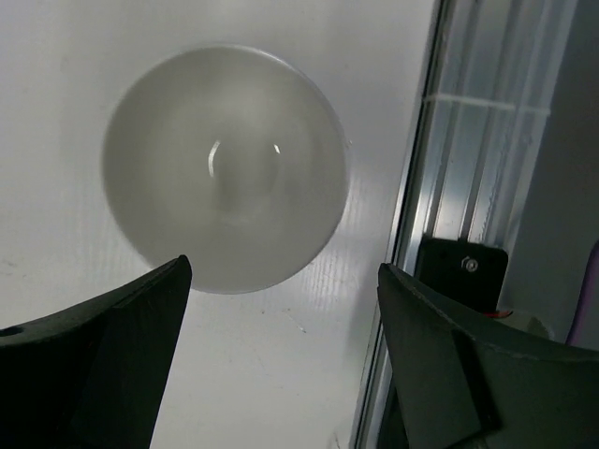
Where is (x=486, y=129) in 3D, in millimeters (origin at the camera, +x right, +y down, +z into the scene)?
(139, -72, 269)

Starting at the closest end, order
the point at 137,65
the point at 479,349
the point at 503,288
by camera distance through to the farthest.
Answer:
the point at 479,349 → the point at 137,65 → the point at 503,288

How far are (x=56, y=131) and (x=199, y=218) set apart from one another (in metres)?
0.120

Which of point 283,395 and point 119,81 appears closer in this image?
point 119,81

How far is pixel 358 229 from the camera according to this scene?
0.907 feet

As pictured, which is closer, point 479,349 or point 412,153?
point 479,349

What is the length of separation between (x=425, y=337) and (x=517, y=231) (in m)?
0.240

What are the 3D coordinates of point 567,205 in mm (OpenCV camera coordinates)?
(214, -17, 288)

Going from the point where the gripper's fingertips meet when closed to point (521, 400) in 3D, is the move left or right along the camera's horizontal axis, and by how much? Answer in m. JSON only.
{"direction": "right", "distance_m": 0.040}

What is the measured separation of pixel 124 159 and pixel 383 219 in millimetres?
181

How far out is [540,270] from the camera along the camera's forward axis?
0.297 metres

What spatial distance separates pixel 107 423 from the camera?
87 mm

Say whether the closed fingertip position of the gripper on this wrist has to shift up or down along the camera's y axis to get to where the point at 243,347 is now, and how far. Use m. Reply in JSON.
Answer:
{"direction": "down", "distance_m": 0.077}

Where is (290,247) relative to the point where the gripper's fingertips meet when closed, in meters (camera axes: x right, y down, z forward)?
(0.002, -0.006, 0.054)

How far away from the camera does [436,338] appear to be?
0.284 ft

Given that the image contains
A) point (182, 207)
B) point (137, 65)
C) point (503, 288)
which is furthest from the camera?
point (503, 288)

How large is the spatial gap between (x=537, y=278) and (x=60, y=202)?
36.9 centimetres

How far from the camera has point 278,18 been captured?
0.242 meters

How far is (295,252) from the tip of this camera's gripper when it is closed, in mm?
48

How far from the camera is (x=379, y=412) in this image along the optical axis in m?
0.304

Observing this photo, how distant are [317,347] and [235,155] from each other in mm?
163

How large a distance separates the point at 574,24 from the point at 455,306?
28.0cm

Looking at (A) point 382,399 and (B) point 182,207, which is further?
(A) point 382,399

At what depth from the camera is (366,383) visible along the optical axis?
302mm

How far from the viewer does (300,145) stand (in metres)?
0.215

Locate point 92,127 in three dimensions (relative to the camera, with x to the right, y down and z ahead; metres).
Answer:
(-0.138, -0.067, 0.243)

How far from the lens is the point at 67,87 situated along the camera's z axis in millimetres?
237
